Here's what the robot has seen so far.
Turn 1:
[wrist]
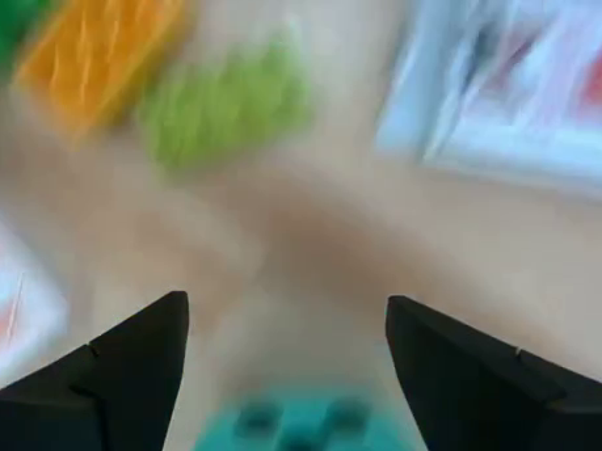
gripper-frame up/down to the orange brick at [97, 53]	up: 6.4 centimetres
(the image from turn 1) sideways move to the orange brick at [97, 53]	left: 6.3 centimetres
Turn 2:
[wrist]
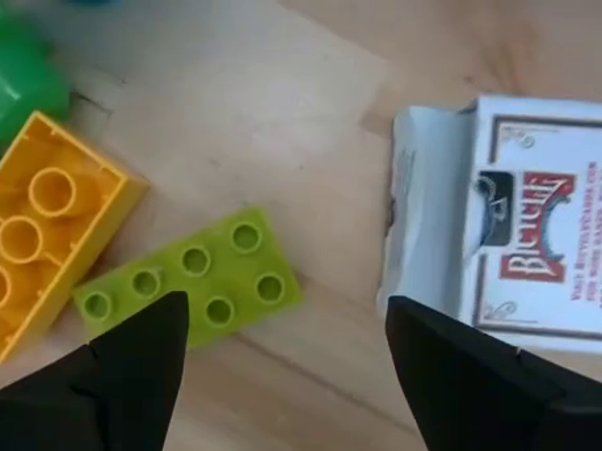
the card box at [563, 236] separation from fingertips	7.6 centimetres
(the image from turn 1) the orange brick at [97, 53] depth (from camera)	14.9 centimetres
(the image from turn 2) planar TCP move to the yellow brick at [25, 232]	left: 7.3 centimetres, then up: 1.5 centimetres
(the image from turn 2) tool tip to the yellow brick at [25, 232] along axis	1.7 centimetres
